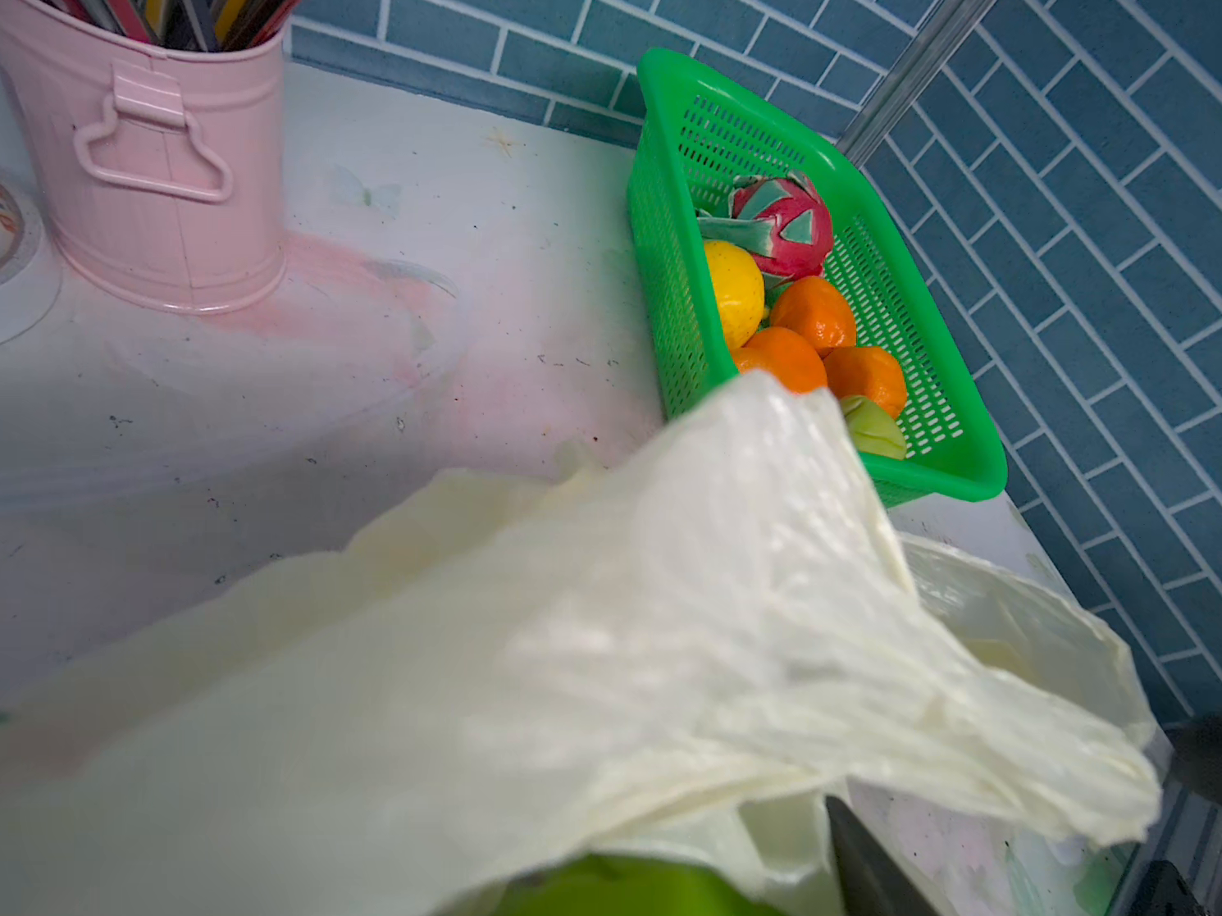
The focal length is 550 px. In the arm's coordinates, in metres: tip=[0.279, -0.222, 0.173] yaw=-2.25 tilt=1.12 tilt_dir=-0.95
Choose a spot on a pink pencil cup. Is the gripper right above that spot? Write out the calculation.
Pink pencil cup: pixel (151, 127)
Going straight down, the gripper lands at: (417, 870)
Gap right in the image ≈ -0.152 m
Gap up in the image ≈ 0.210 m
Image right, in the arm's axes = (cos(yaw), sin(yaw)) = (cos(-2.25), sin(-2.25)) = (-0.628, -0.778)
Image up, in the arm's axes = (-sin(yaw), cos(yaw)) = (0.778, -0.628)
Move = gap right * image right + gap up * image up = -0.152 * (-0.628, -0.778) + 0.210 * (0.778, -0.628) = (0.259, -0.014) m
Target = tip + move = (0.279, -0.222) + (0.259, -0.014) = (0.538, -0.236) m
Distance to move = sqrt(0.259^2 + (-0.014)^2) = 0.259 m
Lined up (within 0.02 m)? 0.259 >= 0.02, so no
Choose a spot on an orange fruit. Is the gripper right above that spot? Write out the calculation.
Orange fruit: pixel (812, 308)
Going straight down, the gripper lands at: (417, 870)
Gap right in the image ≈ 0.233 m
Gap up in the image ≈ 0.369 m
Image right, in the arm's axes = (cos(yaw), sin(yaw)) = (cos(-2.25), sin(-2.25)) = (-0.628, -0.778)
Image up, in the arm's axes = (-sin(yaw), cos(yaw)) = (0.778, -0.628)
Move = gap right * image right + gap up * image up = 0.233 * (-0.628, -0.778) + 0.369 * (0.778, -0.628) = (0.141, -0.413) m
Target = tip + move = (0.279, -0.222) + (0.141, -0.413) = (0.420, -0.635) m
Distance to move = sqrt(0.141^2 + (-0.413)^2) = 0.436 m
Lined up (within 0.02 m)? 0.436 >= 0.02, so no
